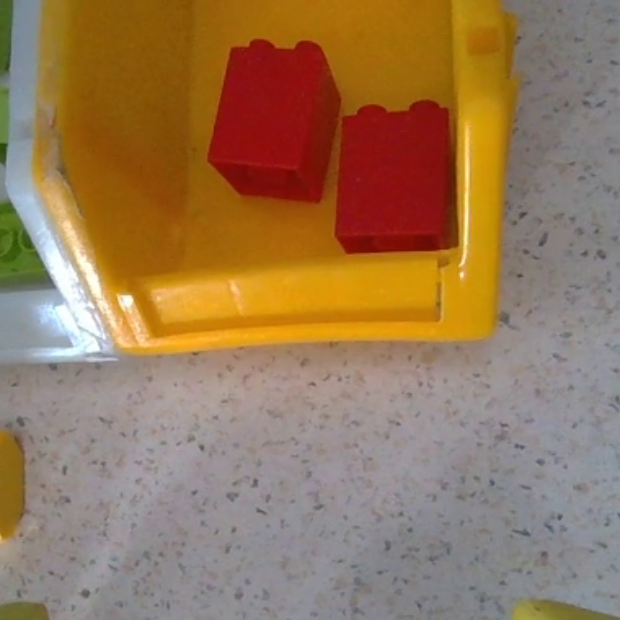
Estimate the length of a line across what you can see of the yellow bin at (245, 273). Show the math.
Real span ≈ 12.1 cm
Edge pixels: (31, 177), (503, 177)
Span in the image = 503 − 31 = 472 px
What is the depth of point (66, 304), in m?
0.204
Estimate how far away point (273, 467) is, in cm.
22.6
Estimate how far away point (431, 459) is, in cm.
21.0
